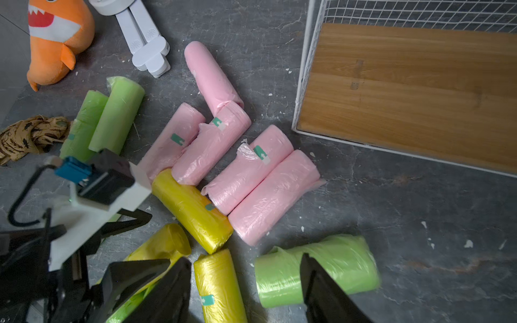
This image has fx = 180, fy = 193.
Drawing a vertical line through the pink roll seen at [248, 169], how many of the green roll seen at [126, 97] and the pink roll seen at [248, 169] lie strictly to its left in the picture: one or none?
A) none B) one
B)
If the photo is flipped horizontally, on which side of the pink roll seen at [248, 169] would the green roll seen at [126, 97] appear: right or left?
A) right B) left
A)
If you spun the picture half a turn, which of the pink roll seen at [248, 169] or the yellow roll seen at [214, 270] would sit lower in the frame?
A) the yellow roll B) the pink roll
B)
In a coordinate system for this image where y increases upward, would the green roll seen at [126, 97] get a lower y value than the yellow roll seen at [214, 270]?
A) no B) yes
A)
